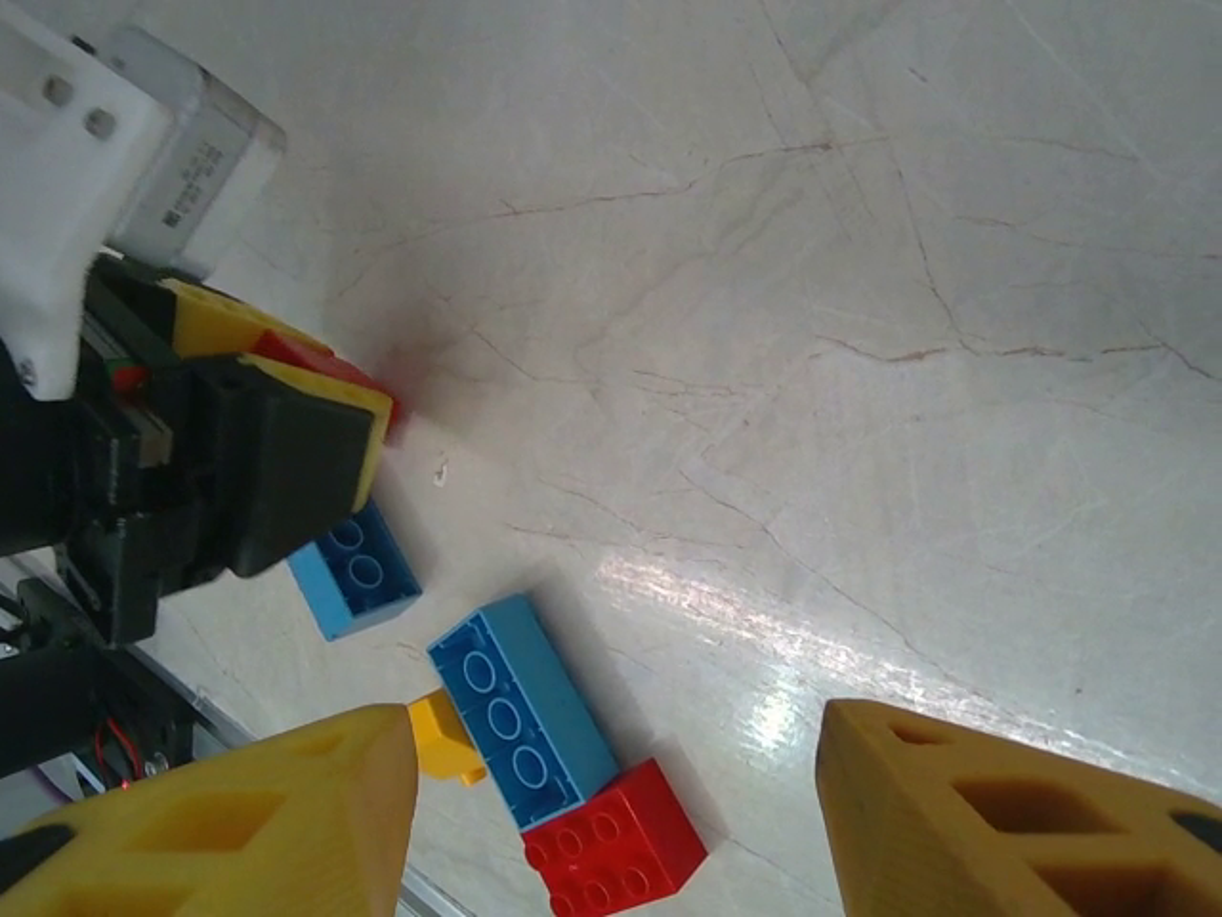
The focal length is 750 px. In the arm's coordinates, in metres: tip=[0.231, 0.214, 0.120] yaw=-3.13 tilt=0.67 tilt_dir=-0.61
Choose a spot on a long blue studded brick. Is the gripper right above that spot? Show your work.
Long blue studded brick: at (512, 711)
Going straight down, the gripper lands at: (854, 568)
Offset right in the image ≈ -0.101 m
Offset up in the image ≈ -0.055 m
Image right, in the arm's axes = (cos(yaw), sin(yaw)) = (cos(-3.13), sin(-3.13)) = (-1.000, -0.012)
Image up, in the arm's axes = (-sin(yaw), cos(yaw)) = (0.012, -1.000)
Move = offset right * image right + offset up * image up = -0.101 * (-1.000, -0.012) + (-0.055) * (0.012, -1.000) = (0.100, 0.056) m
Target = tip + move = (0.231, 0.214) + (0.100, 0.056) = (0.331, 0.270) m
Distance to move = sqrt(0.100^2 + 0.056^2) = 0.115 m
Lined up (within 0.02 m)? 0.115 >= 0.02, so no
